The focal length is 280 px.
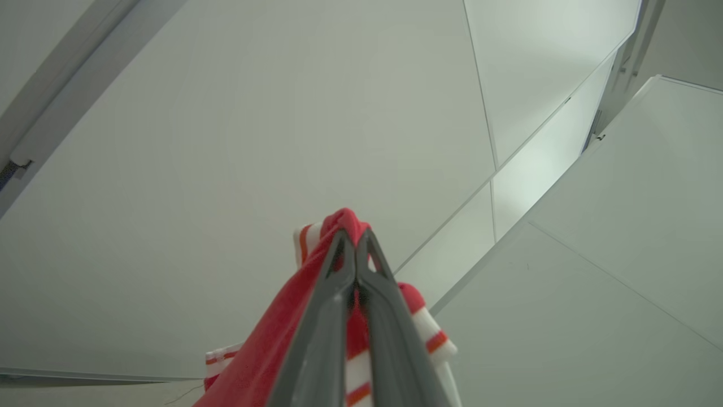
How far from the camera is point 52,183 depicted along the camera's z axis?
33.7 cm
